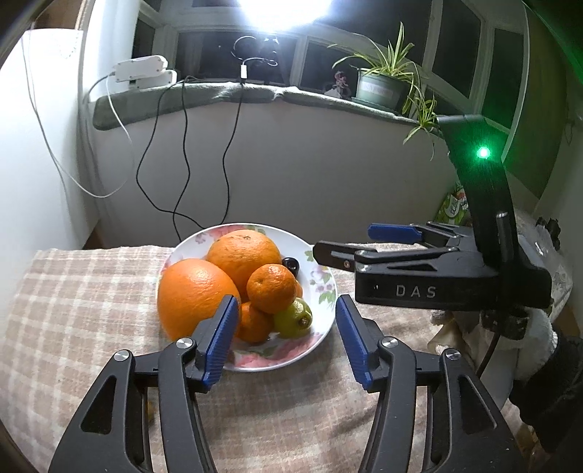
Along the camera axes (x right, y down, z forward), how far is the potted plant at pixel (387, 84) from the camera in each direction? Give signed values in cm.

(26.8, -42.3, 44.8)

